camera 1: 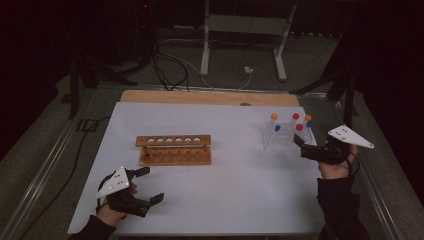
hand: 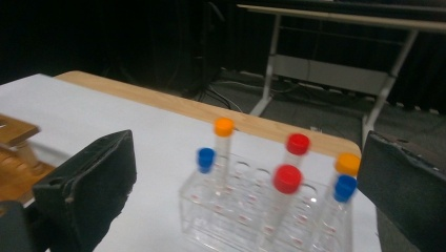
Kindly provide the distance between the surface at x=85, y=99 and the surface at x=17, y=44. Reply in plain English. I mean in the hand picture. They're about 97.4 centimeters apart.
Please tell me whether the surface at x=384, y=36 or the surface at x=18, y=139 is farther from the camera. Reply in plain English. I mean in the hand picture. That's the surface at x=384, y=36.
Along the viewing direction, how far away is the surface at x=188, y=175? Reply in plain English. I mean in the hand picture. About 33.3 centimeters.
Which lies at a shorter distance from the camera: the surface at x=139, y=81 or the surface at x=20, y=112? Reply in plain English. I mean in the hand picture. Closer: the surface at x=20, y=112
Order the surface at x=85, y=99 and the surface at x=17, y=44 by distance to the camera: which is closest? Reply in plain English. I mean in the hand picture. The closer one is the surface at x=85, y=99.
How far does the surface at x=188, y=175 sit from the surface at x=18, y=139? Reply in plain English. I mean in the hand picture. 20.5 centimeters or so.
